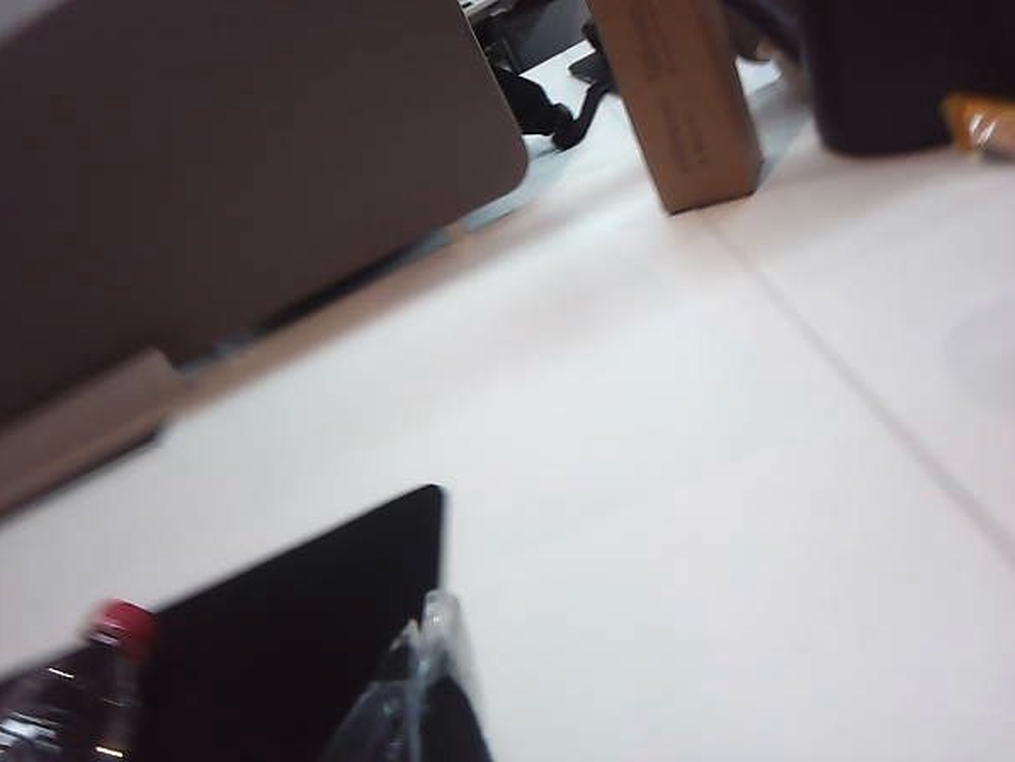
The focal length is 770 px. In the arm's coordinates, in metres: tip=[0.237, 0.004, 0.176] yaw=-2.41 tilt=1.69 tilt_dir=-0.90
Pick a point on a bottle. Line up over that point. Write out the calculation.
Bottle: at (70, 710)
Going straight down, the gripper lands: below the image
Gap right in the image ≈ -0.265 m
Gap up in the image ≈ 0.180 m
Image right, in the arm's axes = (cos(yaw), sin(yaw)) = (cos(-2.41), sin(-2.41)) = (-0.744, -0.668)
Image up, in the arm's axes = (-sin(yaw), cos(yaw)) = (0.668, -0.744)
Move = gap right * image right + gap up * image up = -0.265 * (-0.744, -0.668) + 0.180 * (0.668, -0.744) = (0.317, 0.043) m
Target = tip + move = (0.237, 0.004) + (0.317, 0.043) = (0.554, 0.047) m
Distance to move = sqrt(0.317^2 + 0.043^2) = 0.320 m
Lined up already (within 0.02 m)? 0.320 >= 0.02, so no
